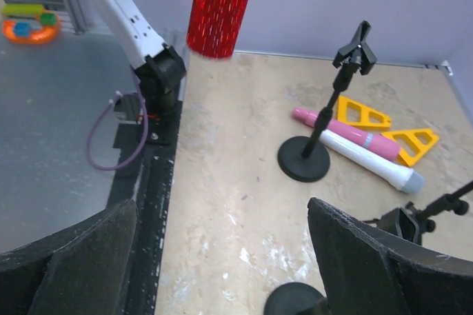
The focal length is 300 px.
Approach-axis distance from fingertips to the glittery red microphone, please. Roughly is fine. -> About 136 mm along the axis.
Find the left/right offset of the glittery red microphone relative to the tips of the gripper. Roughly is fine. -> 4 mm left, more or less.
